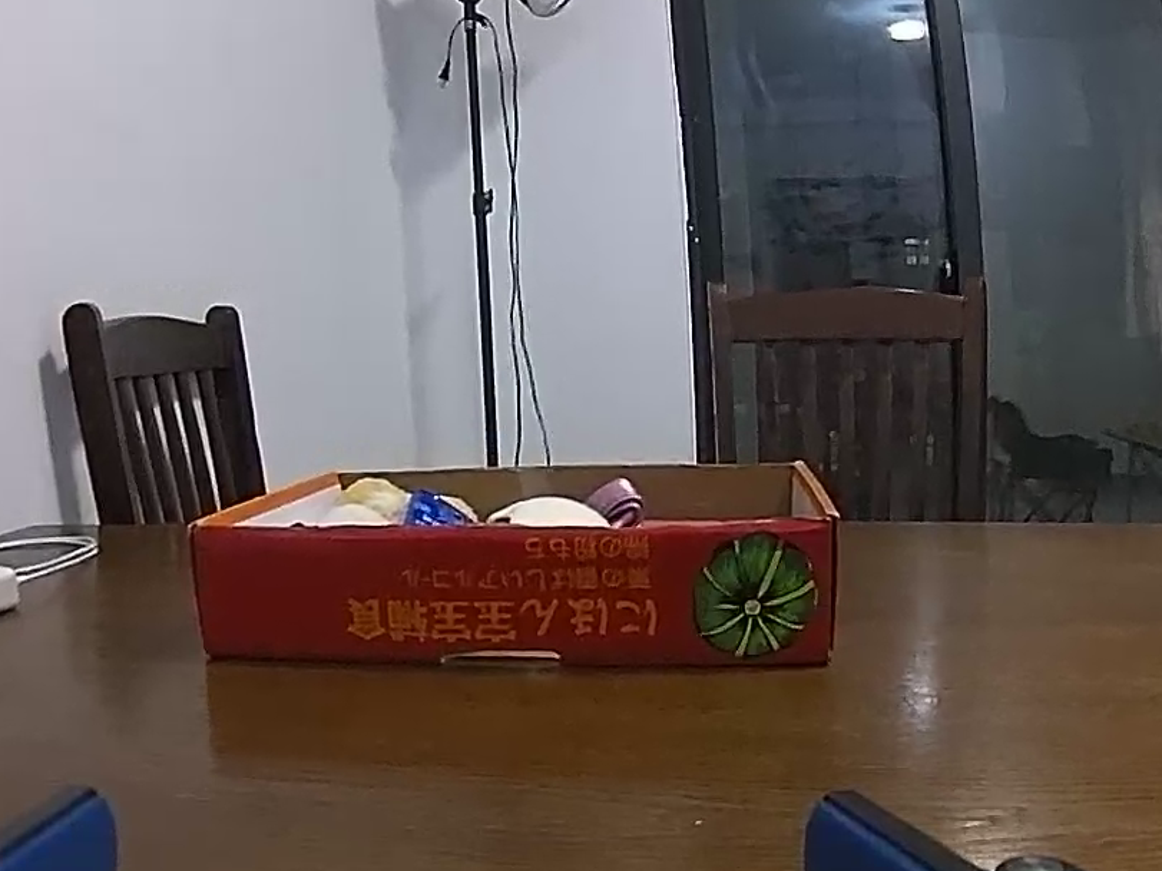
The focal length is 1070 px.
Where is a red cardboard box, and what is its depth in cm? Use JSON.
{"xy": [728, 565], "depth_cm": 48.2}
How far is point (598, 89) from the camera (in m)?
2.063
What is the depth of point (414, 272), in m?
2.228
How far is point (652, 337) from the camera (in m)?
2.141
